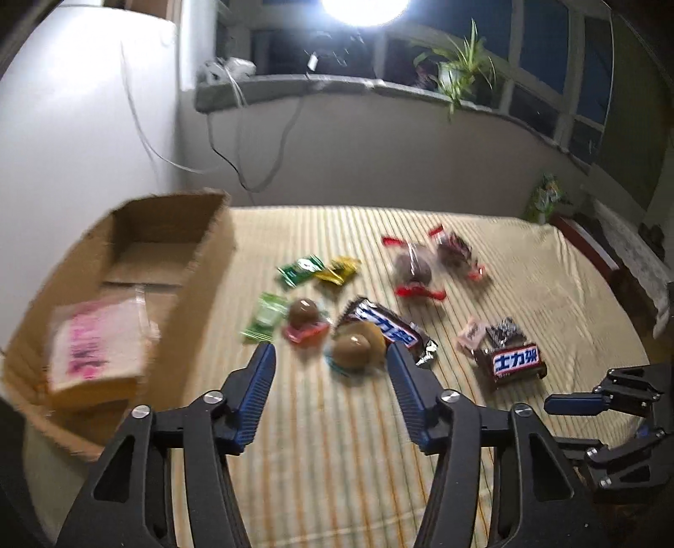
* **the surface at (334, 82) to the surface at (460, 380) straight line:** 0.628 m
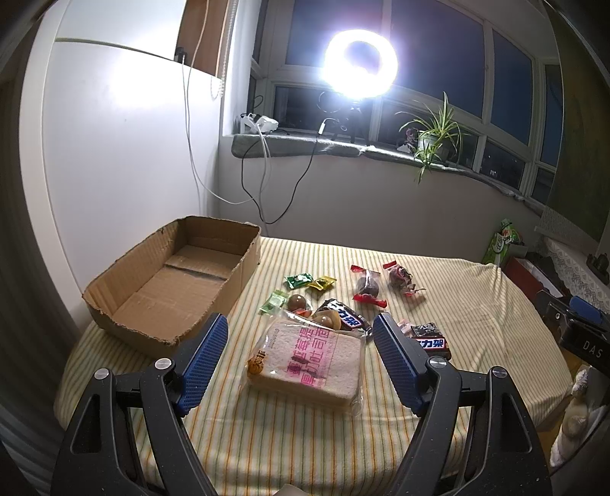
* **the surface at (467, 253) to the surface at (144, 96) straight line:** 1.215 m
